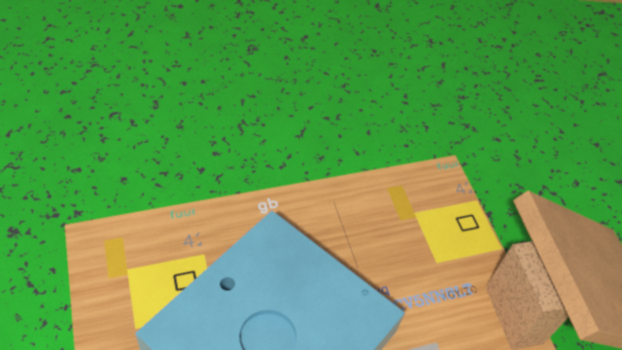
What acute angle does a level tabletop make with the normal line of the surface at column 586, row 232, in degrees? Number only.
54
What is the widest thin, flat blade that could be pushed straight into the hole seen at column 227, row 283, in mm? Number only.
14
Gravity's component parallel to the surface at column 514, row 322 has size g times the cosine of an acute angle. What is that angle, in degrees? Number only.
0
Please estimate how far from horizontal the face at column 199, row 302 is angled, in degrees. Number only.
0
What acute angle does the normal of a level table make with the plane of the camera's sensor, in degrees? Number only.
53
